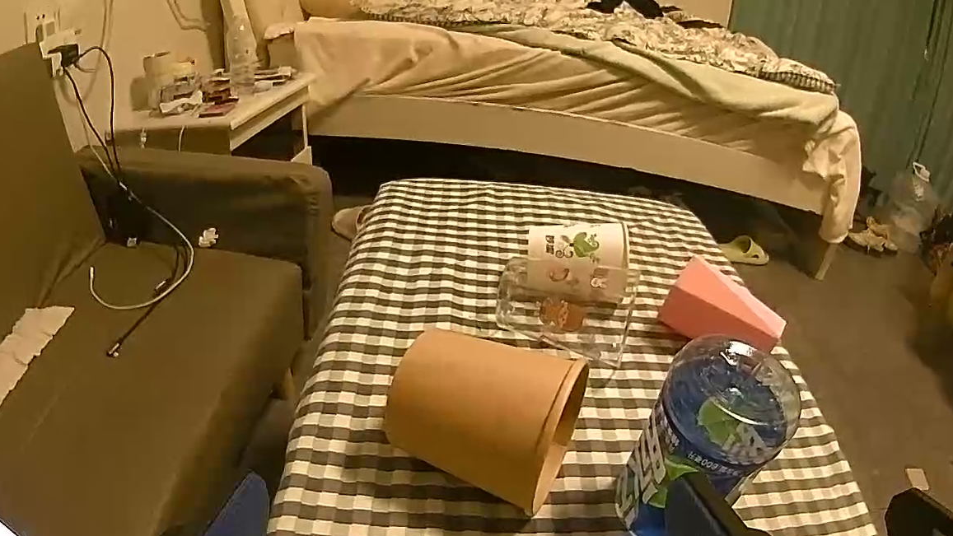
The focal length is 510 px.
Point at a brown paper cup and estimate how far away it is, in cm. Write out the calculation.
Location: (489, 412)
Edge pixels: (456, 478), (505, 344)
Span in the image = sqrt((505 - 456)^2 + (478 - 344)^2) = 143 px
Actual span: about 7.3 cm
Depth = focal length * actual span / span in the image = 510 * 7.3 / 143 = 26.0 cm
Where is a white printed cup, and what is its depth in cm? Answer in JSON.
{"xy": [580, 260], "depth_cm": 39.5}
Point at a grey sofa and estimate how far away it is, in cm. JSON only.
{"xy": [144, 387], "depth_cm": 57.8}
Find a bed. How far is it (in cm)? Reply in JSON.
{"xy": [567, 83], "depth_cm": 131.3}
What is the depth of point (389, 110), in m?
1.402
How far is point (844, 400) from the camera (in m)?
1.089
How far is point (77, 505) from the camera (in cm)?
43.2
